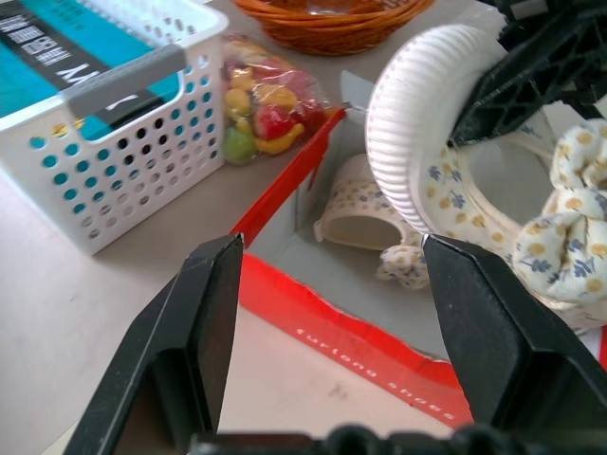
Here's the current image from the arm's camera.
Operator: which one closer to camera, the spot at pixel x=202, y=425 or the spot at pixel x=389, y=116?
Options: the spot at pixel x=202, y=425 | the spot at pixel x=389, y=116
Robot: the spot at pixel x=202, y=425
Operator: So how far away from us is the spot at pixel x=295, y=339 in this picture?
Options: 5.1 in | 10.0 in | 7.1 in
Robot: 10.0 in
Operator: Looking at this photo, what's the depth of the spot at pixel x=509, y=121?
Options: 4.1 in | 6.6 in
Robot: 6.6 in
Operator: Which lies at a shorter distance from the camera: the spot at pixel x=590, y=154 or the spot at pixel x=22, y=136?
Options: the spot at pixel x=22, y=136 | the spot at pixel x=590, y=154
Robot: the spot at pixel x=590, y=154
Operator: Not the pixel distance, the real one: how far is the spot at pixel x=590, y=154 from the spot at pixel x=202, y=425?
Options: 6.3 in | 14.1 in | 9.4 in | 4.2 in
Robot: 6.3 in
